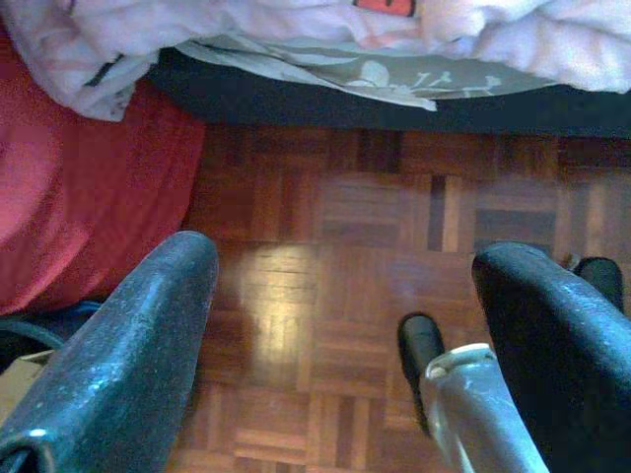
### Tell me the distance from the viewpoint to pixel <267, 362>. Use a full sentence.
The estimated depth of pixel <267, 362> from the camera is 699 mm.

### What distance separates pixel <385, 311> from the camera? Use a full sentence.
Relative to the camera, pixel <385, 311> sits at a depth of 671 mm.

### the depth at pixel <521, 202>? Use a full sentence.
The distance from the camera to pixel <521, 202> is 648 mm.

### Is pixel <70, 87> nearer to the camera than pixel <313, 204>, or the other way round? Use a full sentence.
Comparing how far pixel <313, 204> and pixel <70, 87> are from the camera, the nearer is pixel <70, 87>.

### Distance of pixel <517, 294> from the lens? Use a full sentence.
Pixel <517, 294> lies at roughly 83 mm from the camera.

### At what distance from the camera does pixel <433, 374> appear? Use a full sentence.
The camera is separated from pixel <433, 374> by 334 mm.

